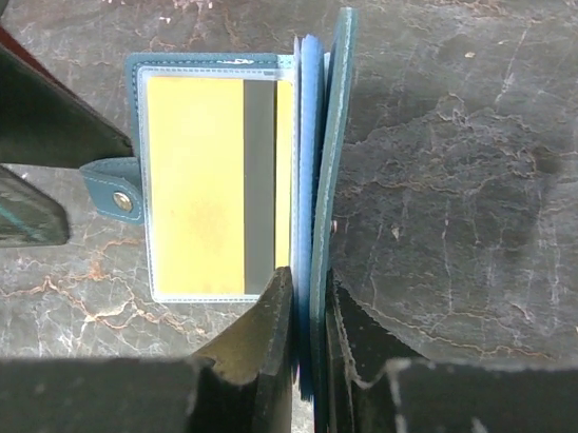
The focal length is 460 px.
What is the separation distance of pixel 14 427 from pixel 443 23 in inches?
7.70

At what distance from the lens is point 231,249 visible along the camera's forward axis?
0.180 meters

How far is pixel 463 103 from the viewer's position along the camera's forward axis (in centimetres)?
17.4

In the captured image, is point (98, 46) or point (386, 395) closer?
point (386, 395)

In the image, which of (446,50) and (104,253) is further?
(104,253)

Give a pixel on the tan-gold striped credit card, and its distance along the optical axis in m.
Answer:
(197, 181), 0.174 m

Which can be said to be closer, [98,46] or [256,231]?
[256,231]

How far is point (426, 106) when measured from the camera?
18.2 centimetres

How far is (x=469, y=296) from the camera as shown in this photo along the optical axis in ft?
0.535

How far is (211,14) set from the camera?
0.252 meters

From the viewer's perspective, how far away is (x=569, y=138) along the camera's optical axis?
15.3 centimetres

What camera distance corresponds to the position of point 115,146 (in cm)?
19.7

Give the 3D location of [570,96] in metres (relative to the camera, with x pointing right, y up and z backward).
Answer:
(0.099, 0.042, -0.155)

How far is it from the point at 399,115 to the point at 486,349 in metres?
0.097

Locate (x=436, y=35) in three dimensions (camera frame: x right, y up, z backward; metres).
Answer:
(0.060, 0.074, -0.184)

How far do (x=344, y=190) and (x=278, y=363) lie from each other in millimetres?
129

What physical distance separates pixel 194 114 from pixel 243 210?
0.039 metres

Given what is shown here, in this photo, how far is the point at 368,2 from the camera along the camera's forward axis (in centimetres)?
20.3
